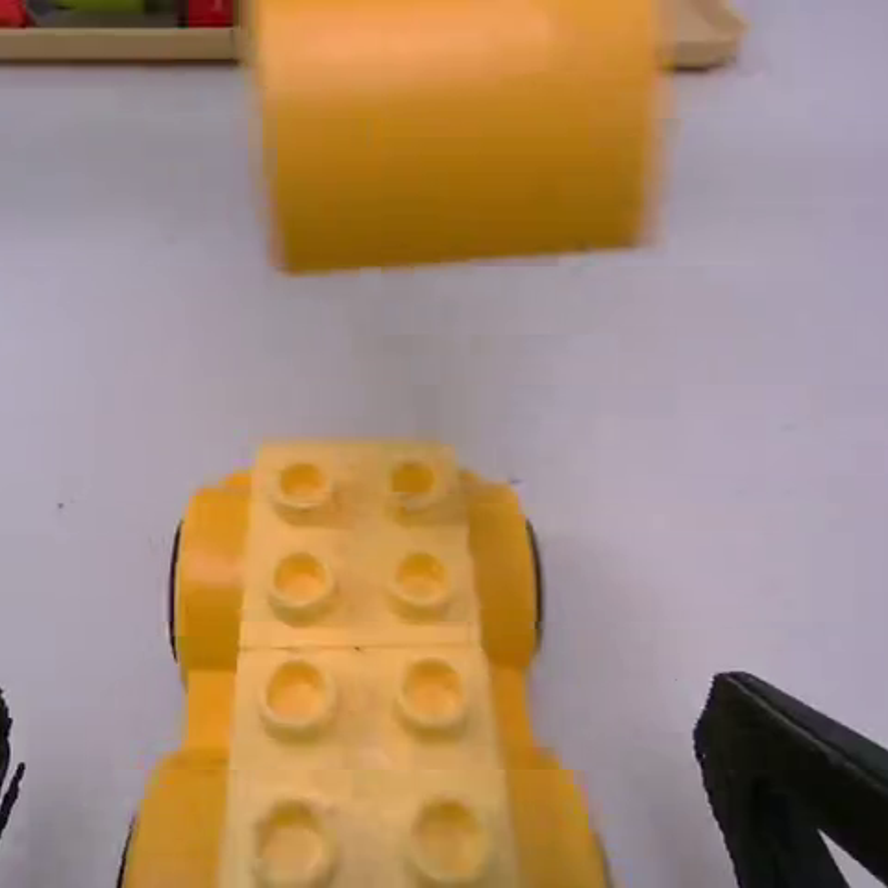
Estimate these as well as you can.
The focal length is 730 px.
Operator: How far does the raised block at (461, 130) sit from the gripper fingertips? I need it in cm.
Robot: 7.1 cm
